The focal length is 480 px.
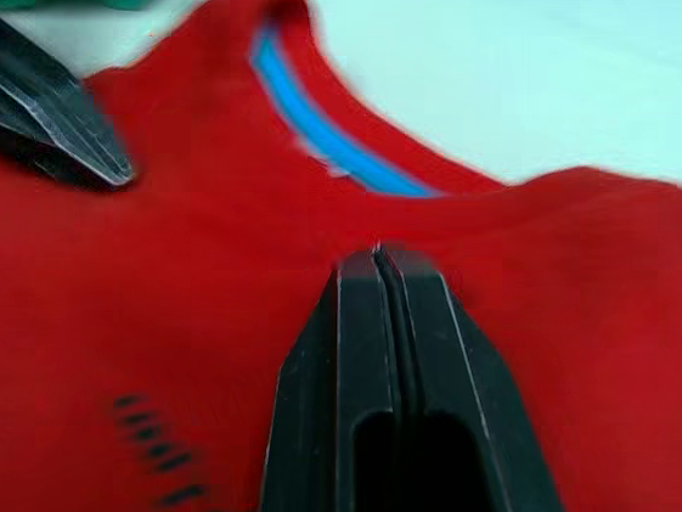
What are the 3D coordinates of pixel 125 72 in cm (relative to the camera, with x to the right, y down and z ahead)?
(-7.4, -6.3, 16.3)

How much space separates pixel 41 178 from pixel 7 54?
1.55 inches

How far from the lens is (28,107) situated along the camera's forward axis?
0.428 ft

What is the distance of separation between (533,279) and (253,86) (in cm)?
10.7

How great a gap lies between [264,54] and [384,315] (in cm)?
12.6

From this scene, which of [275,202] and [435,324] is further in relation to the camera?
[275,202]

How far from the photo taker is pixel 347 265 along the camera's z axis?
0.081 meters

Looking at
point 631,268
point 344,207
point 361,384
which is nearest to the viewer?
point 361,384

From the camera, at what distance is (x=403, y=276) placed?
7.5cm

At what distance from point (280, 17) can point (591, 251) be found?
13.3 cm

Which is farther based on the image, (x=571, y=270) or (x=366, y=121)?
(x=366, y=121)

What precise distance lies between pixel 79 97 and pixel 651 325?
152 mm

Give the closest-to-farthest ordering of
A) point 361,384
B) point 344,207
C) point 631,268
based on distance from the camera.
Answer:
1. point 361,384
2. point 631,268
3. point 344,207

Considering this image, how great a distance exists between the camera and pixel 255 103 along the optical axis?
0.488 ft

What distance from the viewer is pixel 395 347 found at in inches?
2.46

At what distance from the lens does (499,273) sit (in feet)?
0.297

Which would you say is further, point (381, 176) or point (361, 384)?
point (381, 176)

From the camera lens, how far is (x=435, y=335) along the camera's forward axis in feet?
0.212

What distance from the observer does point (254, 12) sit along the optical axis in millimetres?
160

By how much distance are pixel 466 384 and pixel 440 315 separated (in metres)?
0.011

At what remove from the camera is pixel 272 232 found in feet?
0.401

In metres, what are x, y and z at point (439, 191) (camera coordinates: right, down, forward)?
(0.027, -0.018, 0.129)

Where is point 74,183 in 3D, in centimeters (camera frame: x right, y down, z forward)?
(-7.3, -2.0, 13.1)
